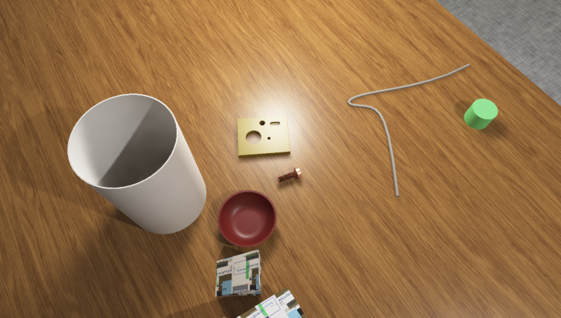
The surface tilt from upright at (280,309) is 59°.
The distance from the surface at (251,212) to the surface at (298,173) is 97 millimeters.
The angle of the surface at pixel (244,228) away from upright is 90°.
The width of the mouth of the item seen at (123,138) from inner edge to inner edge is 122 millimeters.
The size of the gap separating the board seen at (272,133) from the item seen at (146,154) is 69 millimeters.
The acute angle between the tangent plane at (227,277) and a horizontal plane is 46°.
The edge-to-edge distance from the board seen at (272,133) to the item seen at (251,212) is 71 millimeters.
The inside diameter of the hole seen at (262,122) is 10 millimeters.
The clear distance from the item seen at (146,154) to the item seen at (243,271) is 72 millimeters.
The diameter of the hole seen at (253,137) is 27 millimeters.
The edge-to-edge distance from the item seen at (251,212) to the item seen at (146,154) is 32 millimeters.
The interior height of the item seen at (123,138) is 187 millimeters.
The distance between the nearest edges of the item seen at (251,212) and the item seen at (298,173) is 37 millimeters.
